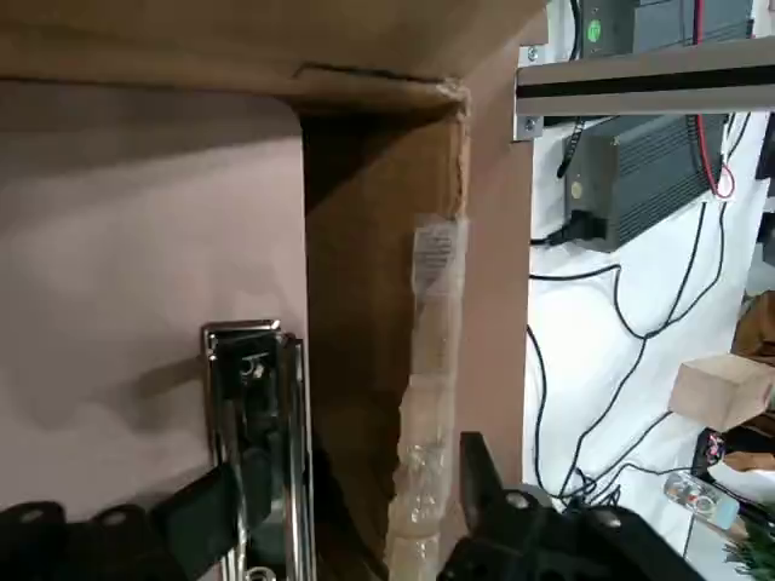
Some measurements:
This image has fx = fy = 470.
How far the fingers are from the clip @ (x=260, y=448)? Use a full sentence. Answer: Measured from the fingertips, the clip @ (x=260, y=448) is 3.4 cm away.
